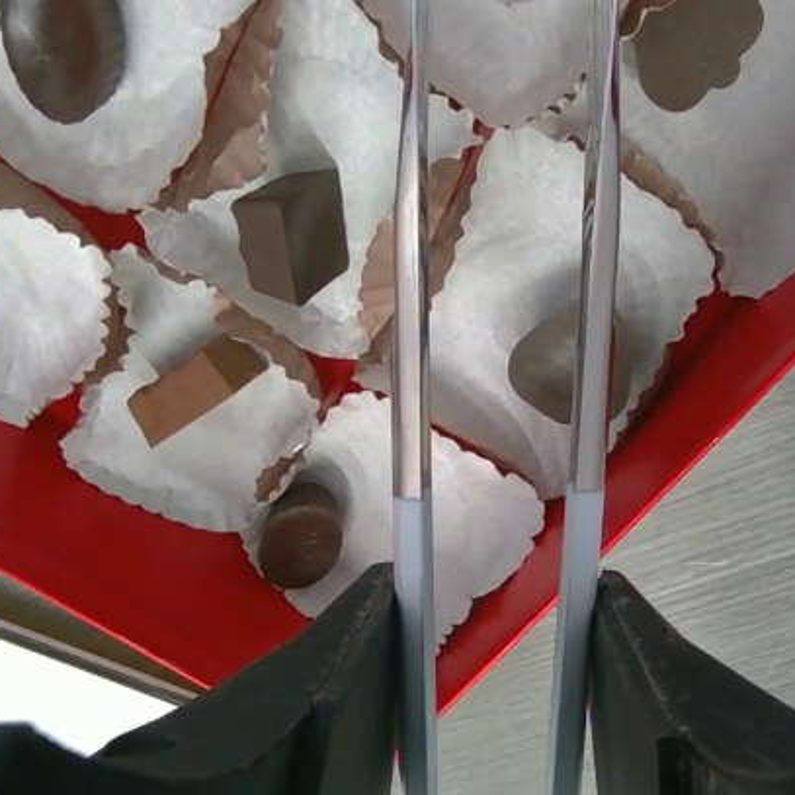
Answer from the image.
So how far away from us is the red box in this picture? Close to 24.8cm.
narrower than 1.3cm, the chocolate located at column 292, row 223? no
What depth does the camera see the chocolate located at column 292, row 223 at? Roughly 20.0cm from the viewpoint.
